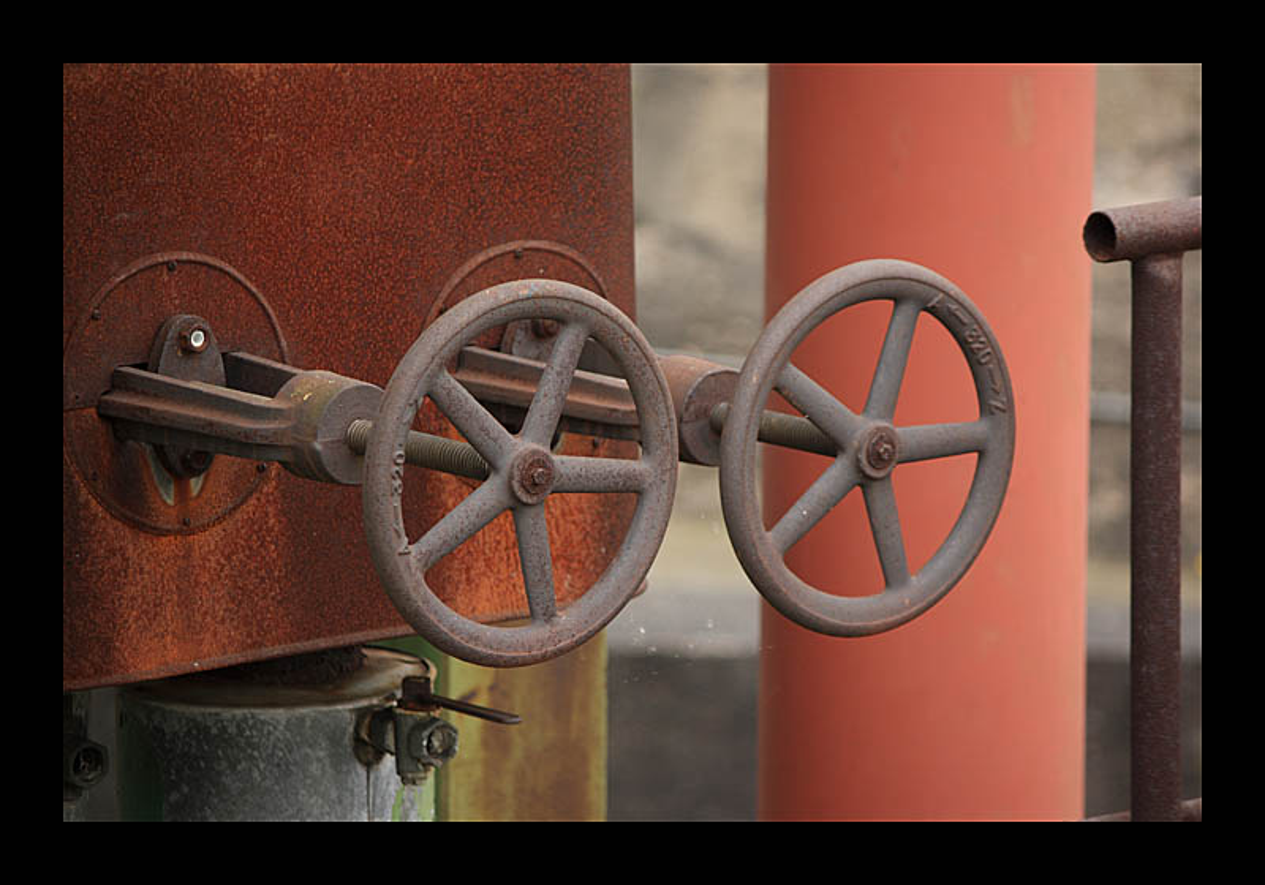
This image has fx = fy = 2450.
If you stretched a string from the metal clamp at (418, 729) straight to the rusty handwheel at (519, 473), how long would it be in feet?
about 1.8 ft
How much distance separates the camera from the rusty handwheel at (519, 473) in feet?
about 6.2 ft
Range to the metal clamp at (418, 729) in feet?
about 7.8 ft
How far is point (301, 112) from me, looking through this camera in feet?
about 7.2 ft
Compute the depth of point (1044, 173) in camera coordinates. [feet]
about 10.7 ft
